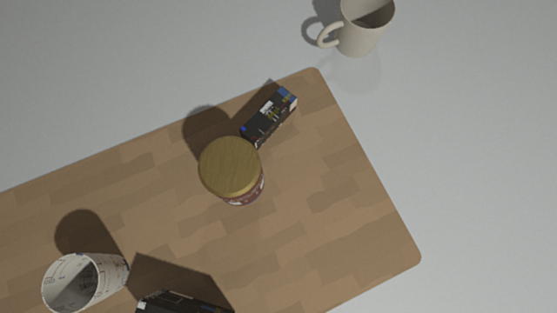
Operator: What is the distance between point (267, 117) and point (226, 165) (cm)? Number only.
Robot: 12.0
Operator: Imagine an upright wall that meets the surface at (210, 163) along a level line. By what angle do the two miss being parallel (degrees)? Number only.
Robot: 90
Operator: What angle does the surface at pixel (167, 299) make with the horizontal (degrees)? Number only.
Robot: 90
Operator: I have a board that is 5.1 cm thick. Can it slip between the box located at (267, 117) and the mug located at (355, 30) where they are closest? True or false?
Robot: True.
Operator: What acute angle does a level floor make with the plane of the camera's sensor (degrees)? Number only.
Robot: 15
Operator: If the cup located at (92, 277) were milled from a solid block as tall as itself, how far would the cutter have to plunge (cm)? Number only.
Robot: 8.0
